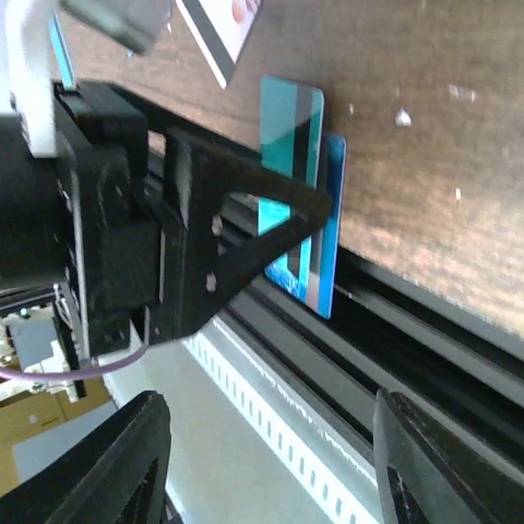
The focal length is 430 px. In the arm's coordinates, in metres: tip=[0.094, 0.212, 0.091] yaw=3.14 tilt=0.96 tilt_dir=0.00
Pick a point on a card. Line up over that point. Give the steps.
Card: pixel (219, 24)
Where the gripper would land: (481, 305)
Error right in the picture ≈ -0.156 m
Error up in the picture ≈ 0.090 m
Picture right, in the arm's axes = (cos(yaw), sin(yaw)) = (cos(3.14), sin(3.14)) = (-1.000, 0.002)
Picture up, in the arm's axes = (-sin(yaw), cos(yaw)) = (-0.002, -1.000)
Move = error right × picture right + error up × picture up = -0.156 × (-1.000, 0.002) + 0.090 × (-0.002, -1.000) = (0.156, -0.090) m
Target = tip + move = (0.094, 0.212) + (0.156, -0.090) = (0.250, 0.122) m
Distance to move = √(0.156² + (-0.090)²) = 0.180 m
Lined up before moving (within 0.02 m)? 0.180 ≥ 0.02, so no
